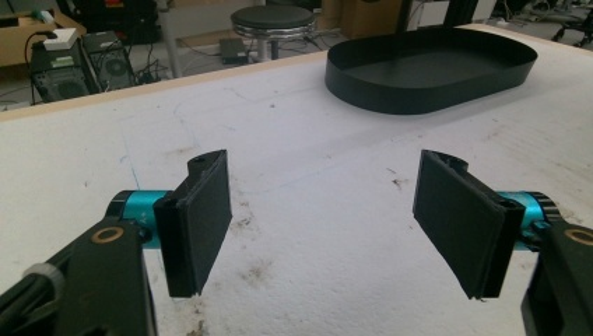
**Estimate the camera's range to the tray at [420, 98]. Say it as you would aloud.**
Thirty centimetres

**How big is the depth gap between the surface at [516, 60] and the surface at [407, 111]? Say it as you would aloud.**
Eleven centimetres

**How far apart, point to point, are the tray at [420, 98] and the surface at [319, 314]? Say it as you would aloud.**
Twenty-four centimetres

**What distance separates the surface at [10, 206] from the camera? Say it as you would aloud.**
Twenty-one centimetres

**From this vantage point, how far off is the surface at [530, 79]? Say it as you would aloud.**
Forty centimetres

**If I'm looking through this camera, how far away is the surface at [357, 216]? Say it as you would aloud.**
Twenty-one centimetres

**i need the depth for the surface at [421, 275]
Say it as you would aloud.**
Seventeen centimetres

**Calculate the distance from the surface at [530, 79] to the surface at [10, 206]. Say it as you would aloud.**
Fifty-six centimetres

